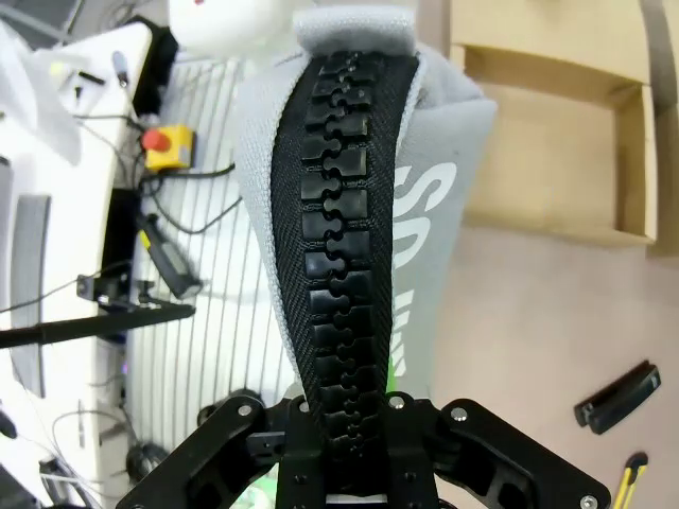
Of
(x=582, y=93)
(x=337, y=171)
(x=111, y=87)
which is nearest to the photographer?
(x=337, y=171)

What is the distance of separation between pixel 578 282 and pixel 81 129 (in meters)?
0.851

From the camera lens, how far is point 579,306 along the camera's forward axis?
410 mm

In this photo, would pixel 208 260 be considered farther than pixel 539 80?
Yes

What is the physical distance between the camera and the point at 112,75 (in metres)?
0.583

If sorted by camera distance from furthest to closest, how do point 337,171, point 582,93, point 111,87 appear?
point 111,87, point 582,93, point 337,171

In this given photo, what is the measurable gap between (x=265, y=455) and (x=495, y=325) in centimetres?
39.0

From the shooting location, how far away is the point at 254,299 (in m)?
0.639

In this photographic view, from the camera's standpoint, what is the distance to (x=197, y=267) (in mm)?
662

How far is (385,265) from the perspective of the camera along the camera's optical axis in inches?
3.04

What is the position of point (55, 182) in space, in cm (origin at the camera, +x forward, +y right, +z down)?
(61.0, -56.1, -15.8)

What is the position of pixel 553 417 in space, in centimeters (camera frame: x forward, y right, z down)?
(41.0, 26.8, 19.4)

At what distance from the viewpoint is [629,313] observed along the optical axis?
39.5 cm

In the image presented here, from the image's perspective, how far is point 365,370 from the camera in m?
0.084

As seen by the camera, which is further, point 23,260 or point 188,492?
point 23,260

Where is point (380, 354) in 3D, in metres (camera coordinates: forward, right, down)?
(0.084, 0.009, 0.020)

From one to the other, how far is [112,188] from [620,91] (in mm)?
787

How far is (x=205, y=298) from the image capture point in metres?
0.658

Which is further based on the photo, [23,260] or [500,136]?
[23,260]

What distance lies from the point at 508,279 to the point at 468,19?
1.001 feet

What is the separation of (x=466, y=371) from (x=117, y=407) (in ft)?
2.277

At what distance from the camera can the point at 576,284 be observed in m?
0.413

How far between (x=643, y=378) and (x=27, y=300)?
107.4cm
